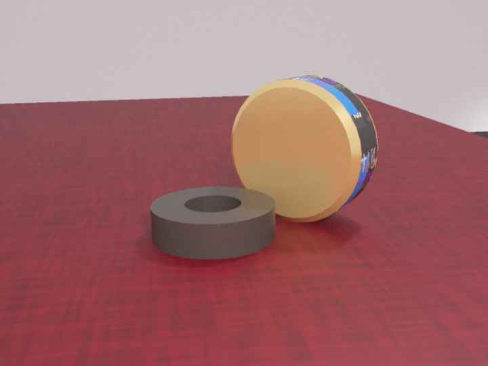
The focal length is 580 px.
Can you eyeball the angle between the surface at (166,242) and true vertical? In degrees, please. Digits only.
0

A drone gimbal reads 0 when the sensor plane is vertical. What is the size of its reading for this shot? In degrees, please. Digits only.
15

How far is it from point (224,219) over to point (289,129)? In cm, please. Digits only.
7.0

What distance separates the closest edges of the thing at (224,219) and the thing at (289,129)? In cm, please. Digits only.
0.4

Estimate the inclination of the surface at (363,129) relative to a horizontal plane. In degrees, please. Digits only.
71

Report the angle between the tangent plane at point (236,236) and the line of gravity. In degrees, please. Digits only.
0

